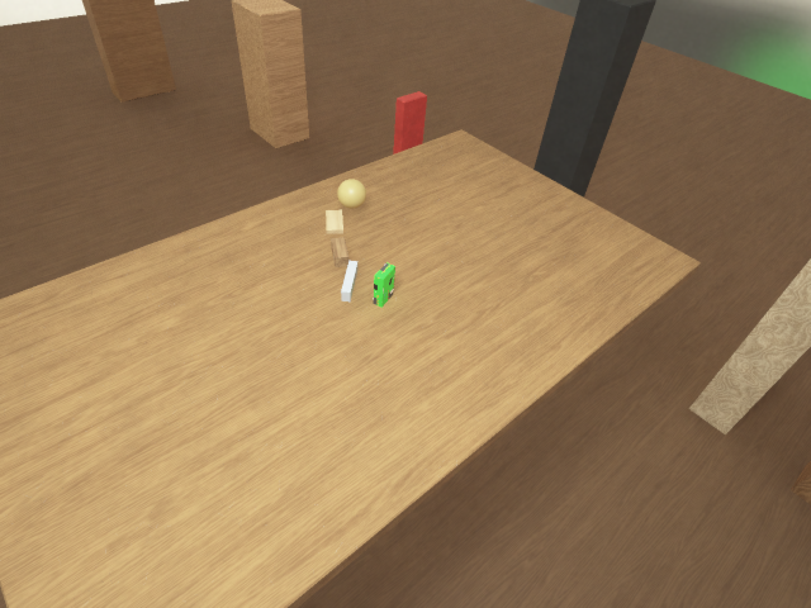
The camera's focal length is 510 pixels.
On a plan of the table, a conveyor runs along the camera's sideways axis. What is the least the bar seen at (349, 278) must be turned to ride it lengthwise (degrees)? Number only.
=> 85
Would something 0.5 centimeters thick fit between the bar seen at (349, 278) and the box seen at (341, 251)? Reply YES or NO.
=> YES
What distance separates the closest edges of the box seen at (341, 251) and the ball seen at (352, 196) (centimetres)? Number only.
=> 10.4
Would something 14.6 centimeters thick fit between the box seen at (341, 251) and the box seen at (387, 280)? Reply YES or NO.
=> NO
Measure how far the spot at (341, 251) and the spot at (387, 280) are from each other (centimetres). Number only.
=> 13.2
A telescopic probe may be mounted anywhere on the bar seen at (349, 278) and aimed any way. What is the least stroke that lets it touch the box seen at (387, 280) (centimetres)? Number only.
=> 3.8
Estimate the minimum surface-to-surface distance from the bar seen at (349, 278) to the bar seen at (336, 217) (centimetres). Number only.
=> 10.4
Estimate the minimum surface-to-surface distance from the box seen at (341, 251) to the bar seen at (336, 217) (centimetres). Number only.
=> 4.0
